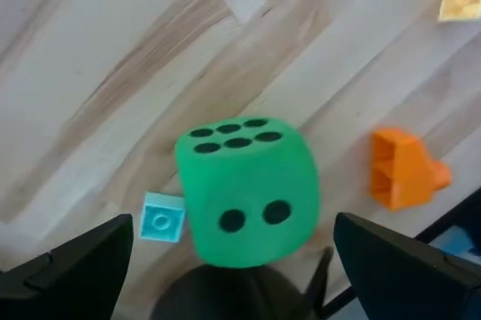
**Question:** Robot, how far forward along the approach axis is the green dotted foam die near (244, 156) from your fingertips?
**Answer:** 4.8 cm

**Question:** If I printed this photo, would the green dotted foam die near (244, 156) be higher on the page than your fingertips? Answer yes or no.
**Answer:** yes

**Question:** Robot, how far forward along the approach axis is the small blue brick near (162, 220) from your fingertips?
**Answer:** 11.5 cm

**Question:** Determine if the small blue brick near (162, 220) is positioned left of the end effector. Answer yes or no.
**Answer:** yes

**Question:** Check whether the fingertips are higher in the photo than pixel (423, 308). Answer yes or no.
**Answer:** yes

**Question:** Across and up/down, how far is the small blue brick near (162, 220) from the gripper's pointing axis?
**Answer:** 4.6 cm left, then 6.2 cm down

